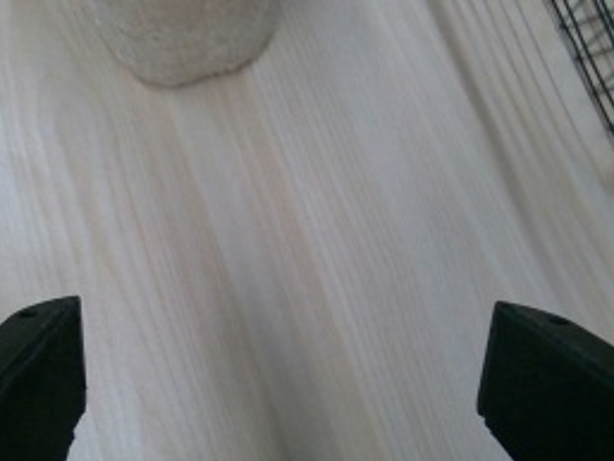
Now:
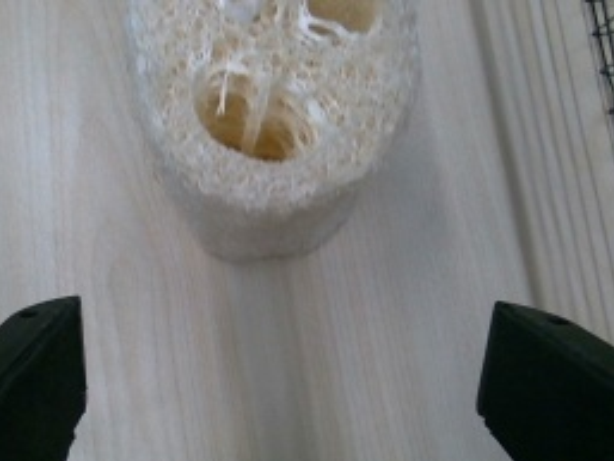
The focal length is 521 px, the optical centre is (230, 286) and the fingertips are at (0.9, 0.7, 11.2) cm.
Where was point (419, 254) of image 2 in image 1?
[348, 55]
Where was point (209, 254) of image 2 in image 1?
[148, 86]
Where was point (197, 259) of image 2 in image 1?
[138, 94]
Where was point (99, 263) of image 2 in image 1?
[45, 113]
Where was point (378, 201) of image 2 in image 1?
[301, 13]
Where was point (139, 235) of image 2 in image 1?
[80, 83]
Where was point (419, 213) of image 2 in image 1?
[341, 19]
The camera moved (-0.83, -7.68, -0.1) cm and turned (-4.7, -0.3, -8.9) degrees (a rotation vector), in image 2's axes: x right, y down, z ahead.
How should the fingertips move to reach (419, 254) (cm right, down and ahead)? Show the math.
Same point in image 1: (348, 55)
Lens distortion: small
Without the rotation = (348, 55) rotated by (4.7, 0.3, 8.9) degrees = (395, 24)
Disparity in y = 24 - 254 = -230 px
Pixels from centre = 24 - 286 = -262 px
Depth = (focal length * move down - pixels from centre * move ahead) / disparity = (521 * (-7.68) - (-262) * (-0.1)) / (-230) = (-4001.28 - 26.2) / (-230) = -4027.48 / (-230) = 17.5 cm
Right of the camera = (x - centre x) * depth / focal length = (419 - 230) * 17.5 / 521 = 6.3 cm
Down from the camera = (y - centre y) * depth / focal length = (254 - 286) * 17.5 / 521 = -1.1 cm
From the fingertips = (right, down, depth) - fingertips = (6.3, -1.1, 17.5) - (0.9, 0.7, 11.2) = (5.4, -1.8, 6.3) cm
Between the fingers? no
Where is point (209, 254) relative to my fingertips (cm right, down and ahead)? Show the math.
Same point in image 1: (148, 86)
Lens distortion: small
Without the rotation = (148, 86) rotated by (4.7, 0.3, 8.9) degrees = (184, 25)
Disparity in y = 25 - 254 = -229 px
Pixels from centre = 25 - 286 = -261 px
Depth = (focal length * move down - pixels from centre * move ahead) / disparity = (521 * (-7.68) - (-261) * (-0.1)) / (-229) = (-4001.28 - 26.1) / (-229) = -4027.38 / (-229) = 17.6 cm
Right of the camera = (x - centre x) * depth / focal length = (209 - 230) * 17.6 / 521 = -0.7 cm
Down from the camera = (y - centre y) * depth / focal length = (254 - 286) * 17.6 / 521 = -1.1 cm
From the fingertips = (right, down, depth) - fingertips = (-0.7, -1.1, 17.6) - (0.9, 0.7, 11.2) = (-1.6, -1.8, 6.4) cm
Between the fingers? no
